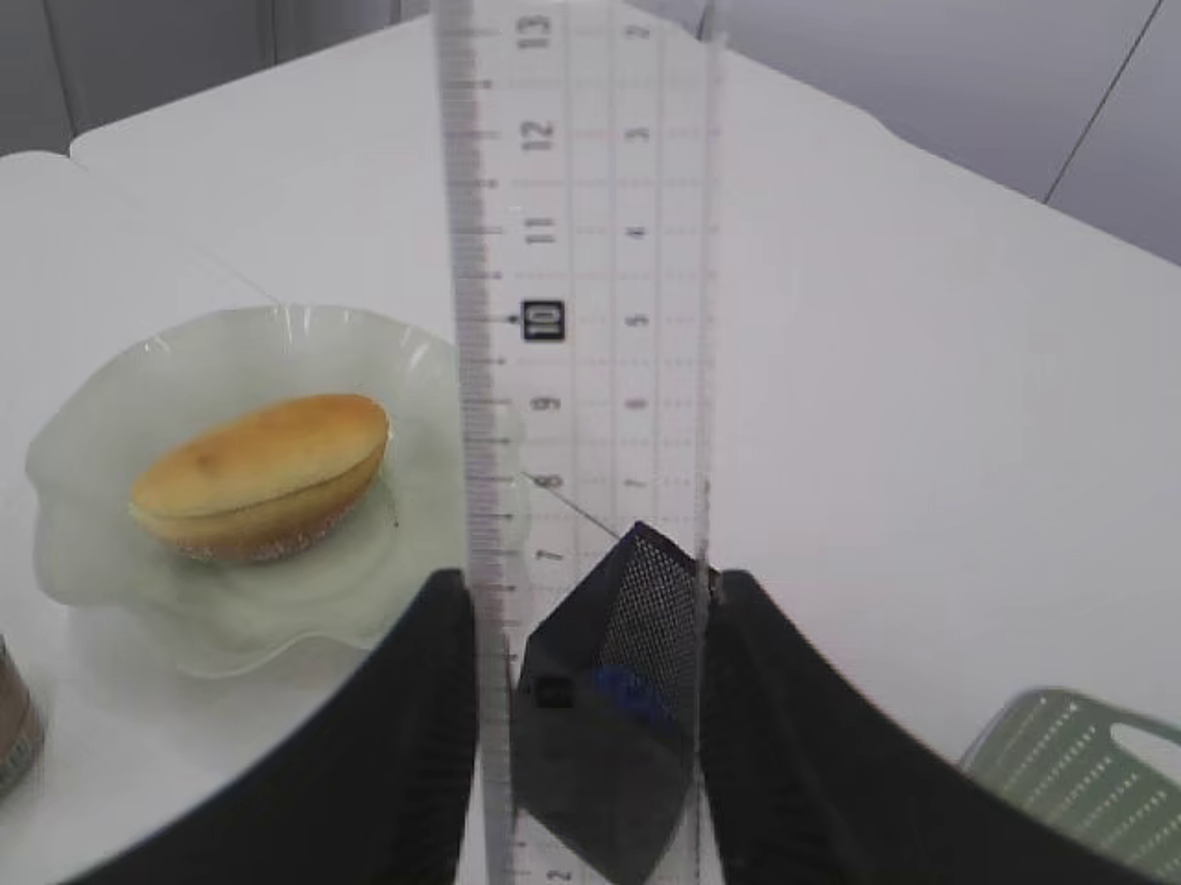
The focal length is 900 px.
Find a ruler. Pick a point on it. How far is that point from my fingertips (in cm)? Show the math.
Where the fingertips would meet: at (585, 596), depth ≈ 12.1 cm
Ruler: at (580, 102), depth ≈ 10.8 cm
Forward = object depth - fingertip depth = 10.8 - 12.1 = -1.3 cm
Right of the fingertips ≈ -0.1 cm
Down from the fingertips ≈ -6.2 cm
Straight-line distance = √(forward² + right² + down²) = √((-1.3)² + (-0.1)² + (-6.2)²) = 6.3 cm
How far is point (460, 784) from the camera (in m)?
0.095
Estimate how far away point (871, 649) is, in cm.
46.1
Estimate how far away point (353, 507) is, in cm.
46.9
